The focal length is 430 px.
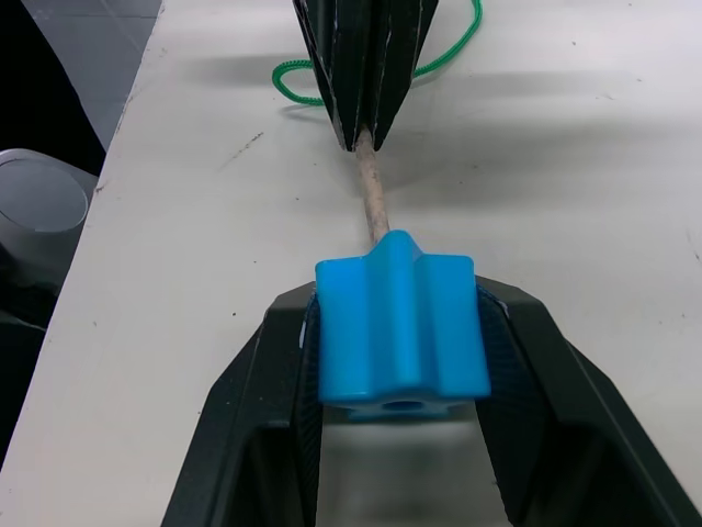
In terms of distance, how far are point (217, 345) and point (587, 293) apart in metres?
0.09

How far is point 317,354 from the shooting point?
3.01 inches

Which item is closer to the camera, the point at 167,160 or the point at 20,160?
the point at 167,160

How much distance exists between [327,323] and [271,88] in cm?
10.4

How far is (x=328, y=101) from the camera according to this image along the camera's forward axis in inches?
4.28

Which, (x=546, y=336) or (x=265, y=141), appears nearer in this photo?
(x=546, y=336)

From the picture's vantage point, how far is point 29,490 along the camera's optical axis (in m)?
0.08

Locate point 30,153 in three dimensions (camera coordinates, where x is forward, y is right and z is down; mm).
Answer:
(277, -209, -69)

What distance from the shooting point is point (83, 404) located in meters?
0.09

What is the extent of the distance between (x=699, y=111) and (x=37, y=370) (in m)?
0.21

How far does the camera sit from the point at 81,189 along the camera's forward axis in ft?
0.95

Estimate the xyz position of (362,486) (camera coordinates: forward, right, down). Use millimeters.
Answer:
(85, 2, 45)

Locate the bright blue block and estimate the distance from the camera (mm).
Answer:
(403, 328), 73 mm

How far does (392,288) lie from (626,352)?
0.212ft

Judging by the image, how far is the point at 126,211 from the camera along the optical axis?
0.12 meters

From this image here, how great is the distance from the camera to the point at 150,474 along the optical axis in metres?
0.09

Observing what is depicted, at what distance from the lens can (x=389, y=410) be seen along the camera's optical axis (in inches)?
3.23

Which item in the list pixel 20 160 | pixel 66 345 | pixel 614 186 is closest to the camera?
pixel 66 345
